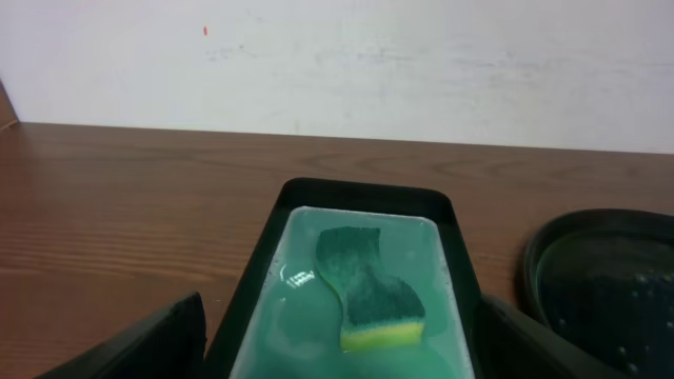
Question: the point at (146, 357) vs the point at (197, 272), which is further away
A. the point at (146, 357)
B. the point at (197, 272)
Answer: B.

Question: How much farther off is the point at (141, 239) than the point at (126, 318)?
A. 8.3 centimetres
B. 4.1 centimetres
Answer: A.

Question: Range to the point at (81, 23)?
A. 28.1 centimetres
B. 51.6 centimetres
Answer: B.

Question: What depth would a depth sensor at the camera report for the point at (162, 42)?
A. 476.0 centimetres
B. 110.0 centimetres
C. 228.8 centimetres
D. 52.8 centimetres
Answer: D.

